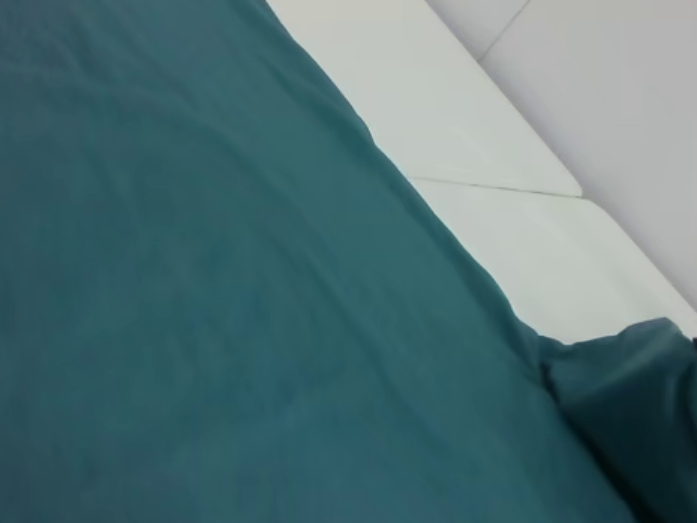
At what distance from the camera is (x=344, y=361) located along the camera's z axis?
0.435 meters

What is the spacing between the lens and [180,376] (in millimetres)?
360

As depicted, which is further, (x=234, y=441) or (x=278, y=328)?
(x=278, y=328)

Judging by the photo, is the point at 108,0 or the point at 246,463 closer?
the point at 246,463

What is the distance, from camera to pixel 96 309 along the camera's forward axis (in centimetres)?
35.9

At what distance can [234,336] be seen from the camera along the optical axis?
39.9 cm

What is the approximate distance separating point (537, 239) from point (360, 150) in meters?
0.184

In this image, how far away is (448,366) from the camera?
488 millimetres

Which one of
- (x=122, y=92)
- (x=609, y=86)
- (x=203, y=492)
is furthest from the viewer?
(x=609, y=86)

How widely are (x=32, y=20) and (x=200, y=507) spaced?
11.31 inches

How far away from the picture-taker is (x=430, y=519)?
0.394m

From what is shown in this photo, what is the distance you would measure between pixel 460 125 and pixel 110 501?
553mm

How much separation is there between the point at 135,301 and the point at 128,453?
7.8cm

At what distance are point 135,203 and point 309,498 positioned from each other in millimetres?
160

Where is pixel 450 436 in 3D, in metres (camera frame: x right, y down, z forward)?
(0.050, 0.086, 0.445)

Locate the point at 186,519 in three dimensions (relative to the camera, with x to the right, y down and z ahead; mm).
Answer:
(-56, 89, 313)

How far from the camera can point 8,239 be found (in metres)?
0.357

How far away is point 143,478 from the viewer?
31.4cm

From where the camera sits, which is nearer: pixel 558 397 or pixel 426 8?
pixel 558 397

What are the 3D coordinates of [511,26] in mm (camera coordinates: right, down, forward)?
(165, -237, 935)

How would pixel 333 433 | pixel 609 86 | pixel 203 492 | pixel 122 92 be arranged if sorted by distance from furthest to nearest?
pixel 609 86
pixel 122 92
pixel 333 433
pixel 203 492

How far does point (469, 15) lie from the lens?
0.965 m

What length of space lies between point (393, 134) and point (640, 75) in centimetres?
29.8
